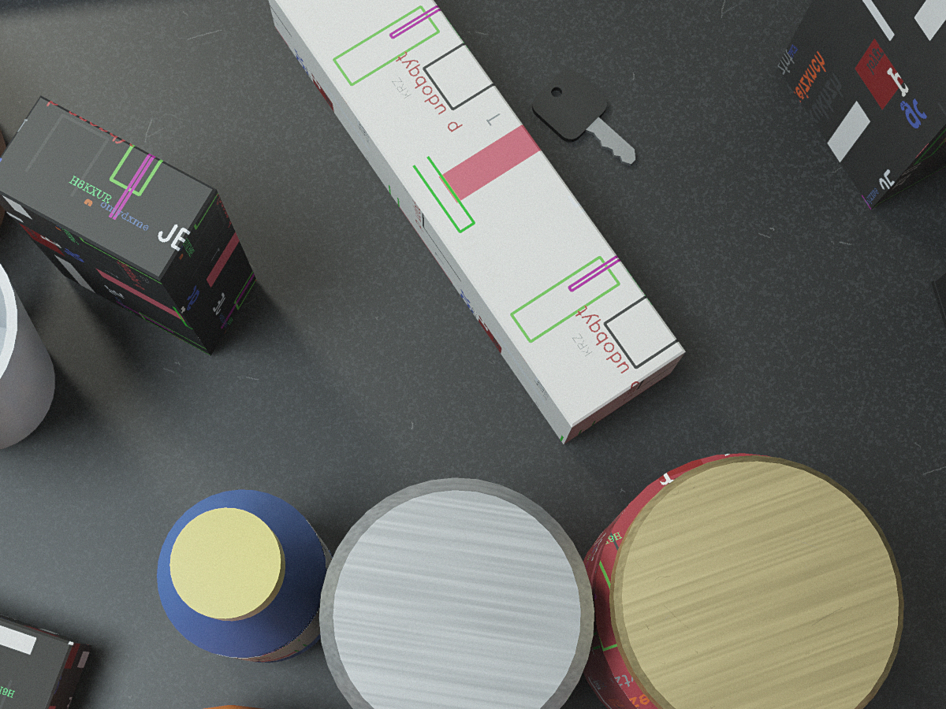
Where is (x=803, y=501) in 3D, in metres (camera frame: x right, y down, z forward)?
(0.090, 0.040, 0.413)

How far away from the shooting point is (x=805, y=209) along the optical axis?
546 millimetres

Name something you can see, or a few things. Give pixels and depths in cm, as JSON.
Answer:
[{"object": "jar", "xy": [743, 592], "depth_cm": 40.8}, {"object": "bottle", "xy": [244, 577], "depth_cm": 41.1}]

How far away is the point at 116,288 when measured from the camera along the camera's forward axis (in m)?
0.50

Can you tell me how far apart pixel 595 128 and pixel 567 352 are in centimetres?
9.8

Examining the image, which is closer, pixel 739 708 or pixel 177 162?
pixel 739 708

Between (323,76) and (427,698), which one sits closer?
(427,698)

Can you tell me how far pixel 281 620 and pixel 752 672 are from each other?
13.2cm

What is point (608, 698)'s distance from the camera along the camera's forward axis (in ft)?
1.54

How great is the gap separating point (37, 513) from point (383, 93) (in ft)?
0.61

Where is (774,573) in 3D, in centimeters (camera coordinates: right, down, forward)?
(8.1, 5.9, 40.9)

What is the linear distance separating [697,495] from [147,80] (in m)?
0.27

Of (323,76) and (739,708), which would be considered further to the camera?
(323,76)

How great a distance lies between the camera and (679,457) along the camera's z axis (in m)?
0.53

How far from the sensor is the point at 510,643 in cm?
40.2

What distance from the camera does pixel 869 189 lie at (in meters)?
0.54

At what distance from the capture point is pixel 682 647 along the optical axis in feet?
1.32

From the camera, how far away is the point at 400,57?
0.52 meters
